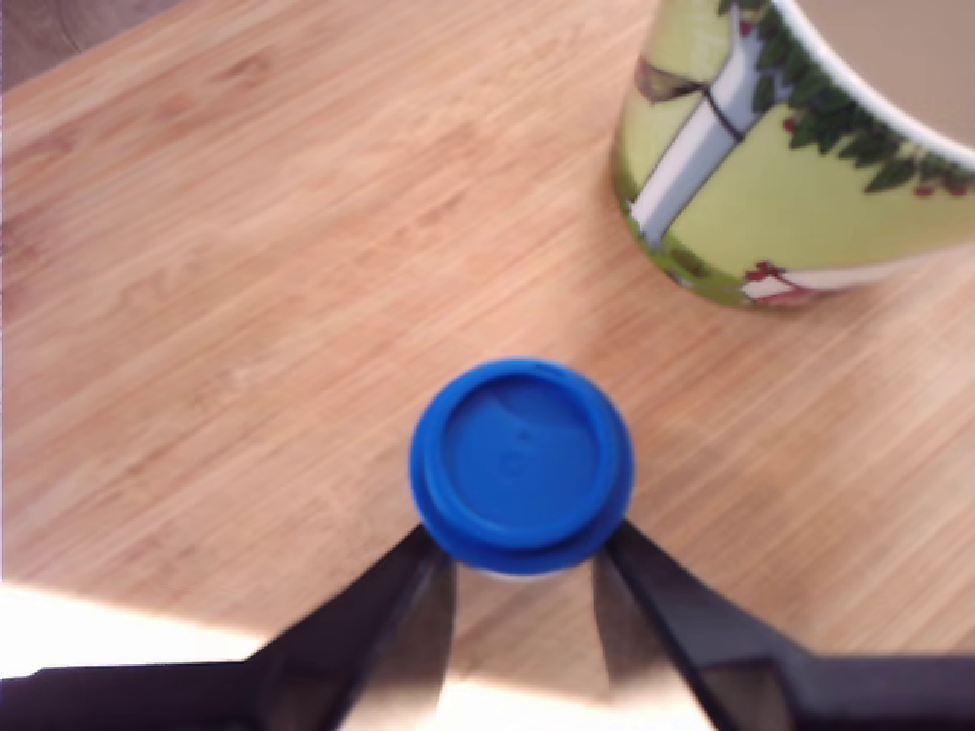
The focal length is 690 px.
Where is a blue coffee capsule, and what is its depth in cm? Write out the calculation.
Location: (521, 465)
Opposite edges: (521, 360), (521, 574)
Apparent span = 574 − 360 = 214 px
Real span ≈ 3.1 cm
Depth = focal length × real span / apparent span = 690 × 3.1 / 214 = 10.0 cm
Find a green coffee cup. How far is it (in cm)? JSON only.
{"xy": [792, 168], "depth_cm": 10.3}
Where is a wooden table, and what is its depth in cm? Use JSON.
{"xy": [229, 303], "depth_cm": 15.1}
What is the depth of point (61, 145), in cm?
15.3
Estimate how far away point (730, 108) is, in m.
0.106
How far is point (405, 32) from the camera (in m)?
0.168
